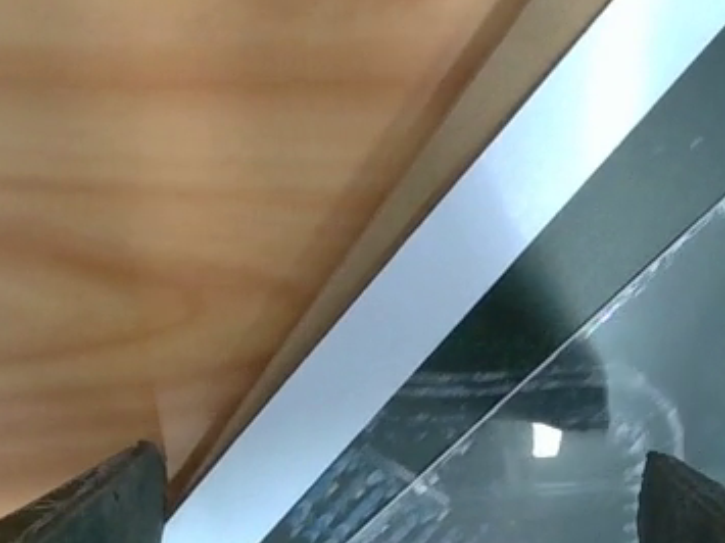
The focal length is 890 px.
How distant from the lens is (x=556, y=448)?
0.16 metres

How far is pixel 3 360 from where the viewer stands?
13.9 centimetres

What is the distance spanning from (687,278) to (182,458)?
0.09m

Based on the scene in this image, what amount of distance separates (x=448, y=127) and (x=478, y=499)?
0.228 ft

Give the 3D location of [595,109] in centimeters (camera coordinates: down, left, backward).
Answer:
(-2.4, -3.5, -13.5)

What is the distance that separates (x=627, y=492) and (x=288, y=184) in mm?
88

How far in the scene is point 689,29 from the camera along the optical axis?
13.3 cm

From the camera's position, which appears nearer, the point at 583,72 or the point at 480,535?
the point at 583,72

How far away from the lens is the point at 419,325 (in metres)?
0.14

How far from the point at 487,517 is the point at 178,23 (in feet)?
0.33

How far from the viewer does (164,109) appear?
5.08 inches

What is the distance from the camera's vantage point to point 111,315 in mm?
139

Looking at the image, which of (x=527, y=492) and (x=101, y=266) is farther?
(x=527, y=492)

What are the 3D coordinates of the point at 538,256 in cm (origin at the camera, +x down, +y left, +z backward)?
(-0.2, -2.9, -14.4)

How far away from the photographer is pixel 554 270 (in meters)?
0.14

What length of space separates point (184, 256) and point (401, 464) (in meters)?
0.05

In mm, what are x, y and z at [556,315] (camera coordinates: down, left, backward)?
(8, -33, -148)

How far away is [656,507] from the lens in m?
0.13

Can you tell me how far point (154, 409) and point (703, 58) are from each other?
0.337ft

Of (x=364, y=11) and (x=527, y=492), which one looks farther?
(x=527, y=492)

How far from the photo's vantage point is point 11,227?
0.13 metres
